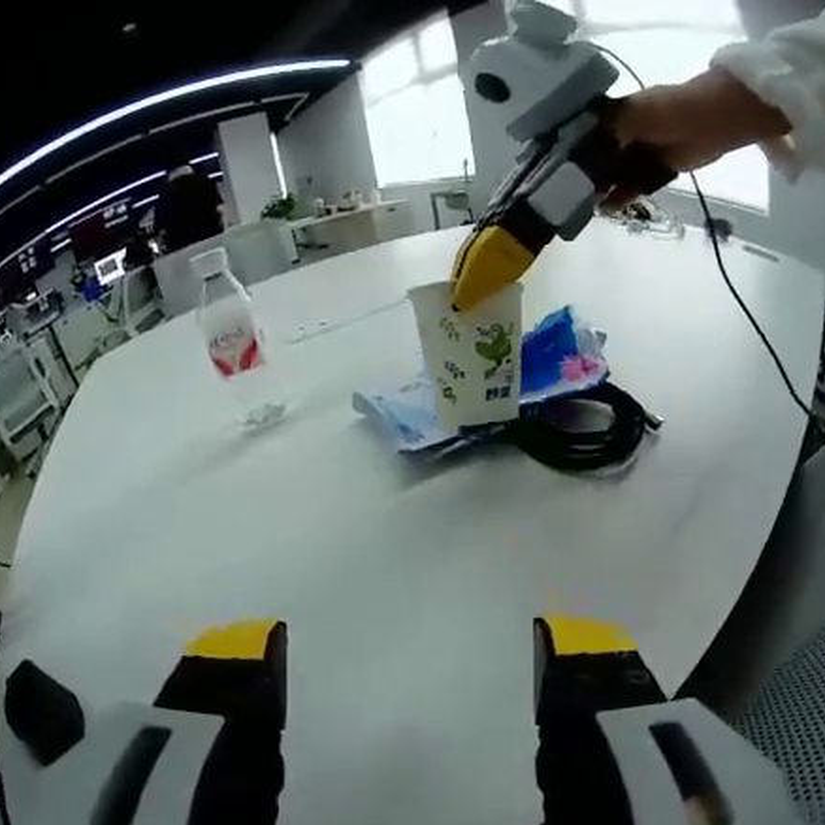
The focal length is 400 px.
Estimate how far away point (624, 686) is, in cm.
6.8
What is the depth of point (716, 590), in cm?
16.7
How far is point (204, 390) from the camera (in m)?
0.47
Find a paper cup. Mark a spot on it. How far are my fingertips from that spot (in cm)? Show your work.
Where the fingertips would meet: at (402, 600), depth ≈ 12.4 cm
Paper cup: at (475, 356), depth ≈ 21.0 cm
Ahead = object depth - fingertip depth = 21.0 - 12.4 = 8.6 cm
Right of the fingertips ≈ 3.8 cm
Down from the fingertips ≈ -10.0 cm
Total distance = √(ahead² + right² + down²) = √(8.6² + 3.8² + (-10.0)²) = 13.7 cm
